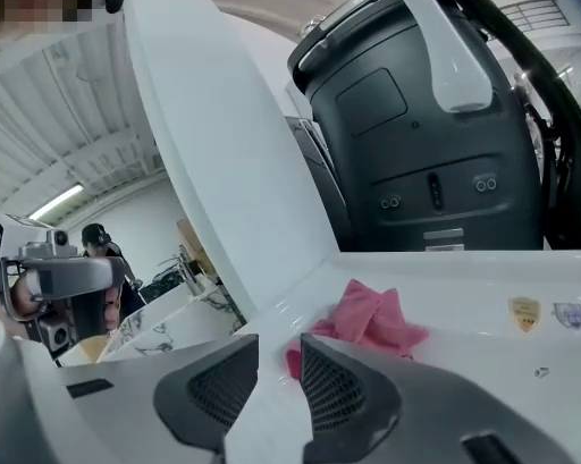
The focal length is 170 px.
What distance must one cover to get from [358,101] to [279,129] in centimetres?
21.8

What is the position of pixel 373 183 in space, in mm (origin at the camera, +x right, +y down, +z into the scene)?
(219, -132, 430)

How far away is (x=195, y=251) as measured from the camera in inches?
47.15

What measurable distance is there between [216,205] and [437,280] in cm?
32.7

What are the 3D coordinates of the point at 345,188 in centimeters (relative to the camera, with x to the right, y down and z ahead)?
(16.5, -13.1, 50.6)

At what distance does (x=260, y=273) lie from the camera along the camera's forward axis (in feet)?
0.96

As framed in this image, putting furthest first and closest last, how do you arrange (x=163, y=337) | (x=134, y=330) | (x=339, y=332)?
(x=134, y=330)
(x=163, y=337)
(x=339, y=332)

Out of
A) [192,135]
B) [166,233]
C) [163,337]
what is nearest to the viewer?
[192,135]

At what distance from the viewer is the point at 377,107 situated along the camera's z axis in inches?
13.52

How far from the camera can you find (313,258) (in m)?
0.36

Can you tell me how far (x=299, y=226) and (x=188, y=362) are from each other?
0.31m

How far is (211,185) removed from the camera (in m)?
0.26

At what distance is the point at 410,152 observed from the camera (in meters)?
0.34

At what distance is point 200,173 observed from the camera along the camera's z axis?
25.2 centimetres

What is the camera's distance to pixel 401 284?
0.644ft

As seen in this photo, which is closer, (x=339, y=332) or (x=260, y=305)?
(x=339, y=332)

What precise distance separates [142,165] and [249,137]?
3375 mm

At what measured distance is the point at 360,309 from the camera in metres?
0.17

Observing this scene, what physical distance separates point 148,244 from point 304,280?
3.57 metres

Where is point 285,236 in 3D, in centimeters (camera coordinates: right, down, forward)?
(-1.0, 0.9, 33.2)

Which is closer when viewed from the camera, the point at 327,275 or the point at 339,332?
the point at 339,332

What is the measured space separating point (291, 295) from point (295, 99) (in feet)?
6.63

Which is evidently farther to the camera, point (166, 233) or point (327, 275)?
point (166, 233)
